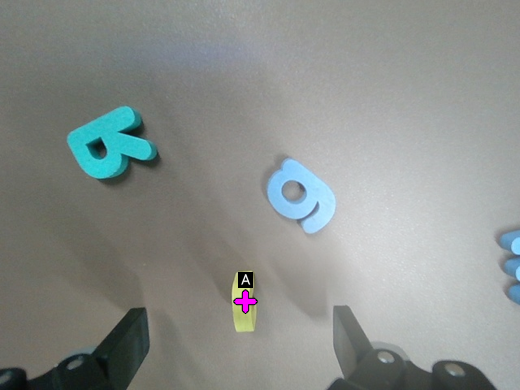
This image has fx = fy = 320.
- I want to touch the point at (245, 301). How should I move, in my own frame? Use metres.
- Right 0.003 m, up 0.018 m, back 0.028 m
